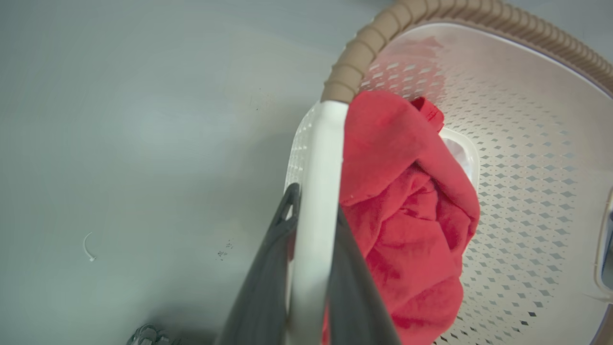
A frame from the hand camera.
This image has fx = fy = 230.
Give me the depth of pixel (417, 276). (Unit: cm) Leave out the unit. 12
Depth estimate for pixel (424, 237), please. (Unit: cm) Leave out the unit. 12
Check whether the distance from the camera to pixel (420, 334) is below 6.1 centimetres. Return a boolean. False
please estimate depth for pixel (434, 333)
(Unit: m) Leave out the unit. 0.14
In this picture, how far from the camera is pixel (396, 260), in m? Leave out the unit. 0.12
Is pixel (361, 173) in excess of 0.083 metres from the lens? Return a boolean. True
